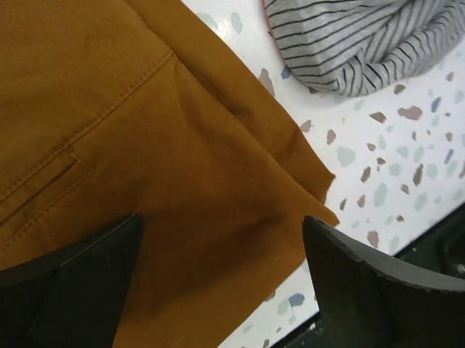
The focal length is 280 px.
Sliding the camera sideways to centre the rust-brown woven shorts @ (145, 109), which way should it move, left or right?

left

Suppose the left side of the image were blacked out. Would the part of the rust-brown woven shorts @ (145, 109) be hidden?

yes

